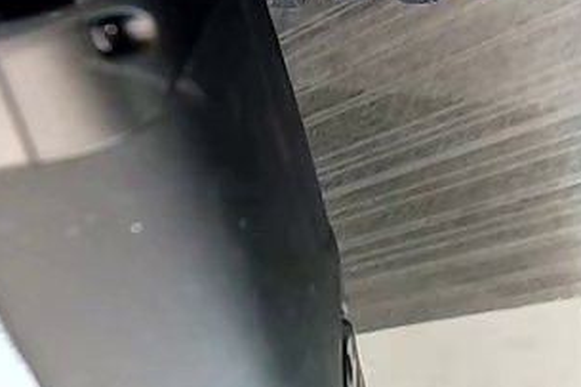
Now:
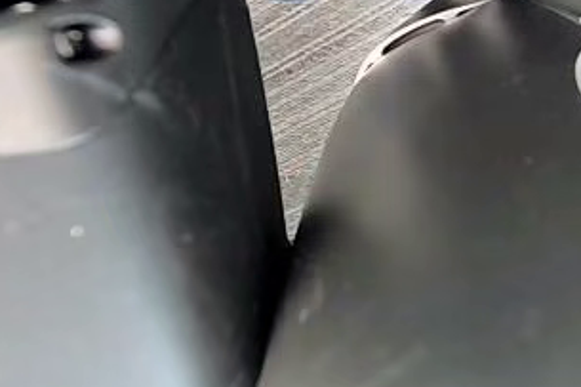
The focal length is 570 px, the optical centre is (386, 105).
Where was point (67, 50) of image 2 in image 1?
moved
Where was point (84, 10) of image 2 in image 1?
moved
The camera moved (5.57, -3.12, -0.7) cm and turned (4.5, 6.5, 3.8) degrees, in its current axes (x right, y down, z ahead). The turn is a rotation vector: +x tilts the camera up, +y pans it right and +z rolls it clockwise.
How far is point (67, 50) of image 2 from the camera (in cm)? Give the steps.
In image 1: it moved, so can't triangulate
Depth by eye ≈ 4.5 cm
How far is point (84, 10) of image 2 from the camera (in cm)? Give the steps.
In image 1: it moved, so can't triangulate
Depth by eye ≈ 4.5 cm
